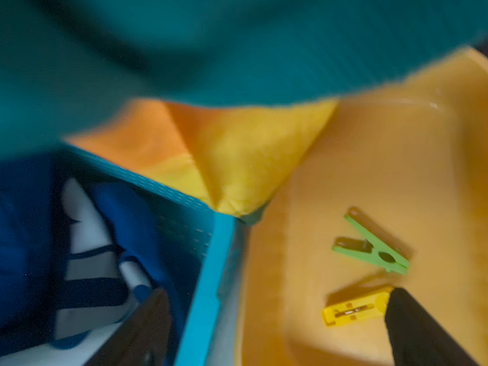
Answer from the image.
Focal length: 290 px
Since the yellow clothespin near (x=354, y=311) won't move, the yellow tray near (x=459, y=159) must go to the left in the image to meet it.
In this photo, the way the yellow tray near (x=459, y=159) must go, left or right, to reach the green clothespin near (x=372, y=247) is left.
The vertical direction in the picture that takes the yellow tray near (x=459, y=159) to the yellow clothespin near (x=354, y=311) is down.
